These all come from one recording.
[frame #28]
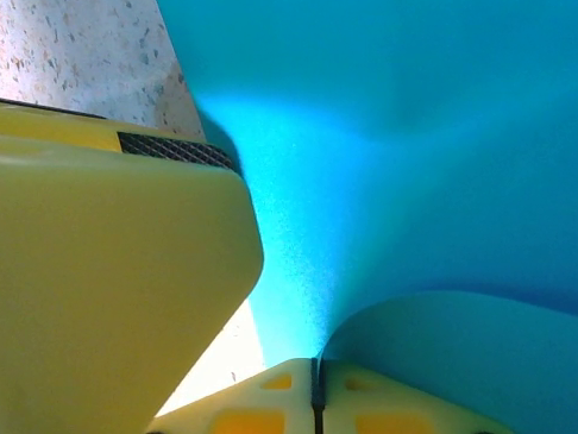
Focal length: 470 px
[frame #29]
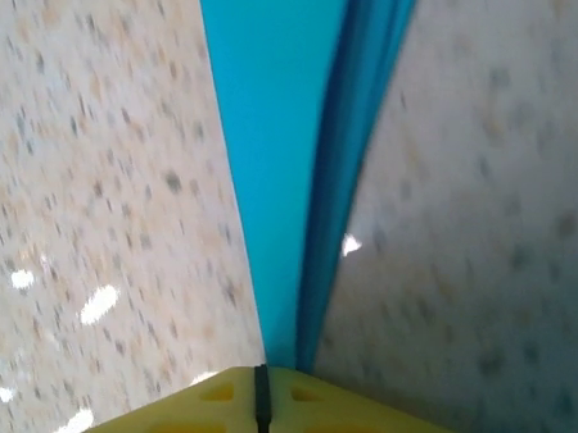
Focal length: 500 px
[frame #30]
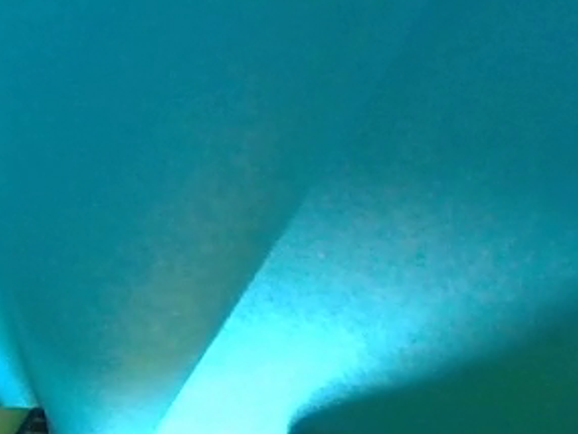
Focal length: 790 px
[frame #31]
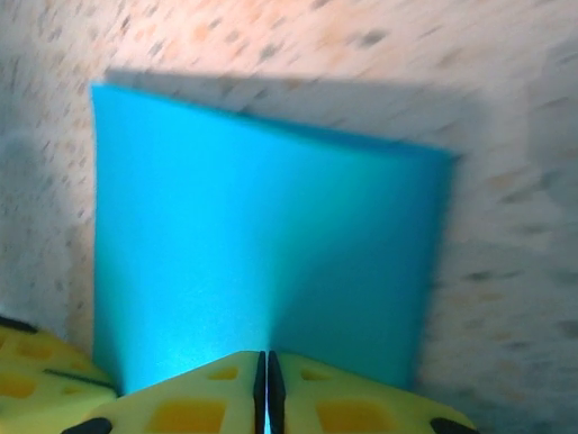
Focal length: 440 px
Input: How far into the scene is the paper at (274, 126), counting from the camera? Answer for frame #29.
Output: 80 millimetres
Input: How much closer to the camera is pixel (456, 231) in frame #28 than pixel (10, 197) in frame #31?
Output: 86 millimetres
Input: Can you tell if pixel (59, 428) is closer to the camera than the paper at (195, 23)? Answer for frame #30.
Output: No
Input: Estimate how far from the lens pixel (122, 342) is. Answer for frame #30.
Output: 87 millimetres
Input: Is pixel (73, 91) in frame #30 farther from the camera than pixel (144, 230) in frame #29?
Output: No
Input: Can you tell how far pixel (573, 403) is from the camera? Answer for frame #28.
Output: 61 millimetres
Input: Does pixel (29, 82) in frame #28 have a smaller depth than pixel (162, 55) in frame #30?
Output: No
